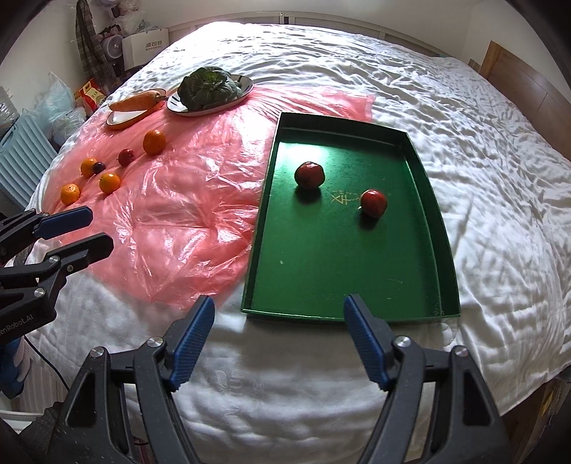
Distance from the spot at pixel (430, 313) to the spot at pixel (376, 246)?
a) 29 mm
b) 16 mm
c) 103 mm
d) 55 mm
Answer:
c)
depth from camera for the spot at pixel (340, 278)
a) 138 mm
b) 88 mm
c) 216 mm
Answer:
c)
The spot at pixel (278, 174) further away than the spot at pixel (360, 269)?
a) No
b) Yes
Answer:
b)
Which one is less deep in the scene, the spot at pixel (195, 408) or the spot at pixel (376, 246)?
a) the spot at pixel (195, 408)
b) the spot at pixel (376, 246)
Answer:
a)
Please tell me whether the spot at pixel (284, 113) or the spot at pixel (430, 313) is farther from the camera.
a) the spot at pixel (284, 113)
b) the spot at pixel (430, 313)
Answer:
a)
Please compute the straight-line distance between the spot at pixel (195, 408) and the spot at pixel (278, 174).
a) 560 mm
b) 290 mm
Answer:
b)
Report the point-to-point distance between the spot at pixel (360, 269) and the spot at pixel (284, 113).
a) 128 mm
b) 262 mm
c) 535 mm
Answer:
b)
